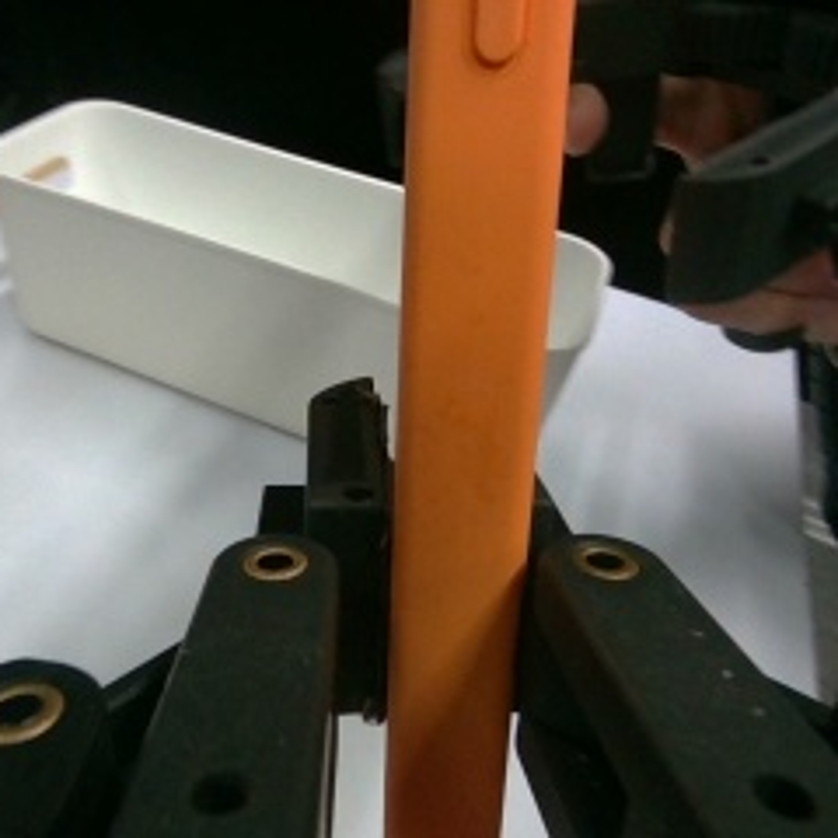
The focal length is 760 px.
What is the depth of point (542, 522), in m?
0.09
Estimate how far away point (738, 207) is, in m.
0.11
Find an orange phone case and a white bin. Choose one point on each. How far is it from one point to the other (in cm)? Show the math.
Orange phone case: pixel (490, 43), depth ≈ 6.2 cm
White bin: pixel (204, 253), depth ≈ 31.1 cm
Gap in the image plane ≈ 7.3 cm
Depth gap = 31.1 - 6.2 = 24.9 cm
Straight-line distance = √(gap in the image plane² + depth gap²) = √(7.3² + 24.9²) = 25.9 cm
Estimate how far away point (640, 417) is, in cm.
40.6
